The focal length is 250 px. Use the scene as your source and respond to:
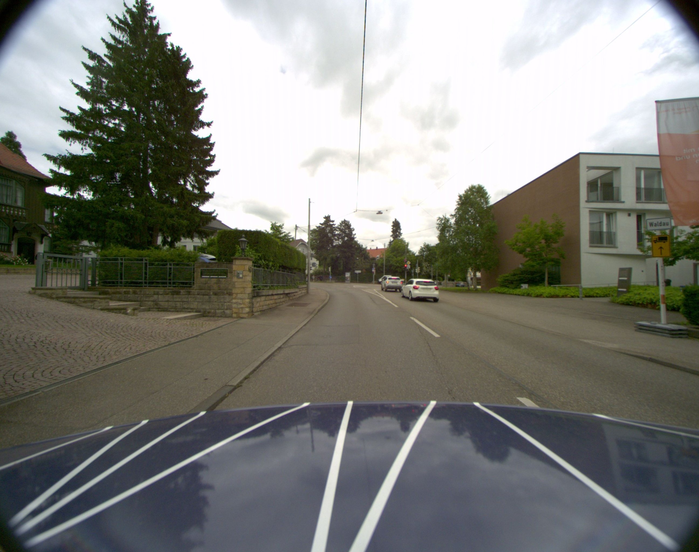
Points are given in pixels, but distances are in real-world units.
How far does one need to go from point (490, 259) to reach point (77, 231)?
110 feet

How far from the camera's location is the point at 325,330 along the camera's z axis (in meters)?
7.94

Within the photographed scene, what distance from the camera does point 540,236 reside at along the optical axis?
1703 centimetres

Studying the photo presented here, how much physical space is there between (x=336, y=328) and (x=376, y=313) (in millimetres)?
3199

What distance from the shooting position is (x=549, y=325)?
8.50 meters

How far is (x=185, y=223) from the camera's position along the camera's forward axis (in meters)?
18.9

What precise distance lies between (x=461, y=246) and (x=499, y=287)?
16.7 ft

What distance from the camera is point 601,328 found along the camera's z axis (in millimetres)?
8029

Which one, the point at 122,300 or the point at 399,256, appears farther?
the point at 399,256

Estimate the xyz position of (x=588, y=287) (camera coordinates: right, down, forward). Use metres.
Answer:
(16.41, 0.63, 16.97)

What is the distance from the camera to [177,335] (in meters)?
6.39

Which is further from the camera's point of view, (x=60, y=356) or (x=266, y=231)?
(x=266, y=231)

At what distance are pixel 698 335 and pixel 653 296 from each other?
258 inches

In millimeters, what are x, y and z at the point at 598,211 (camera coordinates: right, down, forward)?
(17565, -4746, 17417)

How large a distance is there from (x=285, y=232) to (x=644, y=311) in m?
25.2

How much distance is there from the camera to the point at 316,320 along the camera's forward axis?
977 centimetres

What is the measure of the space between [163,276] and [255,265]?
3.18m

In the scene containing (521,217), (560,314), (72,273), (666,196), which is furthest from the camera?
(521,217)

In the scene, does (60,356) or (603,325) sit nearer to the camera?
(60,356)

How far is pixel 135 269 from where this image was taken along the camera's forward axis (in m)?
8.78

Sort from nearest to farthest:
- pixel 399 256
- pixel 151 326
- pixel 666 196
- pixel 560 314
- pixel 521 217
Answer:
pixel 151 326 < pixel 666 196 < pixel 560 314 < pixel 521 217 < pixel 399 256

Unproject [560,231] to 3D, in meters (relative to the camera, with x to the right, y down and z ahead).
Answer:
(14.81, -3.32, 17.35)

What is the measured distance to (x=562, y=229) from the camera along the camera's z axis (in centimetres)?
1757
